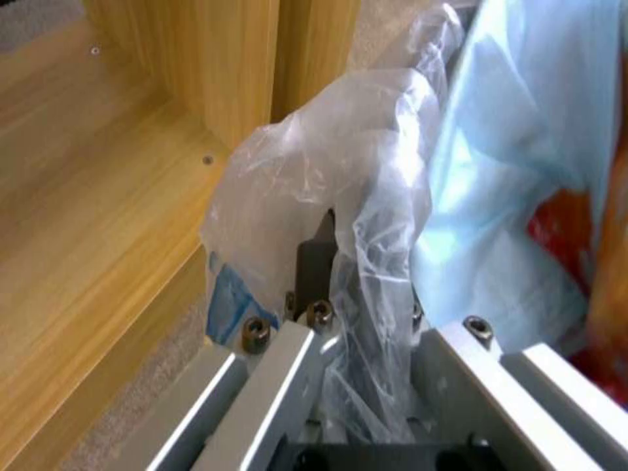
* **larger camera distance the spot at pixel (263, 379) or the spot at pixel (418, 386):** The spot at pixel (418, 386)
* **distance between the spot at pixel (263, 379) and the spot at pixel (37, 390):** 0.37 m
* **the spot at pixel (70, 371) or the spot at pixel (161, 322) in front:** The spot at pixel (70, 371)
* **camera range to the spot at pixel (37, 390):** 0.32 m
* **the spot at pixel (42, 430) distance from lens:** 0.31 m
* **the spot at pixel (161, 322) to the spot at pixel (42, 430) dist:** 0.13 m
